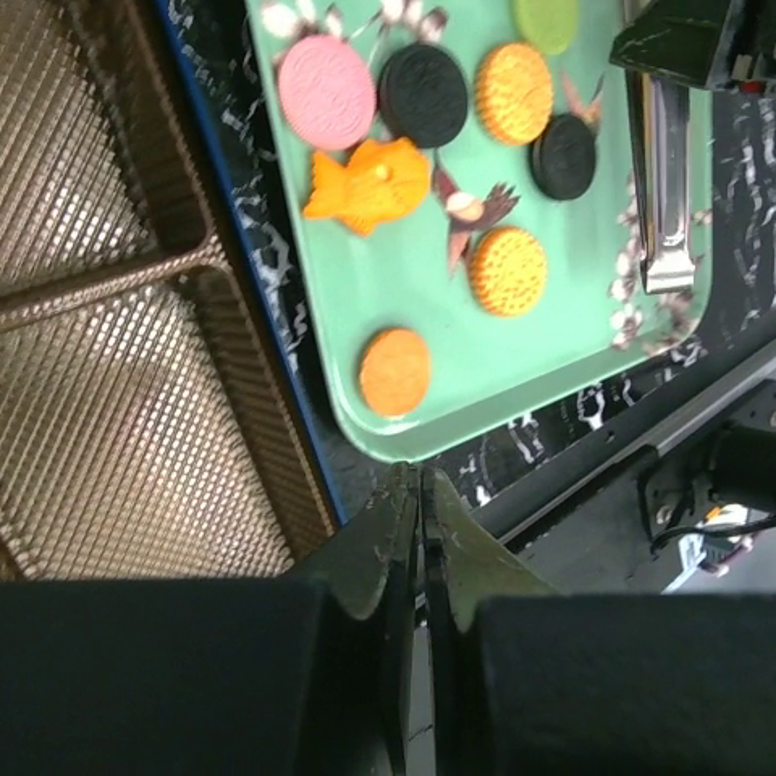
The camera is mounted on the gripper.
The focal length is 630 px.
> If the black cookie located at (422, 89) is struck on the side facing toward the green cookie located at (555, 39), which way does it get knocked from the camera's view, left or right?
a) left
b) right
a)
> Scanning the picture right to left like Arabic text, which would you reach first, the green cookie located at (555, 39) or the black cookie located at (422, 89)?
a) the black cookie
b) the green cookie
b)
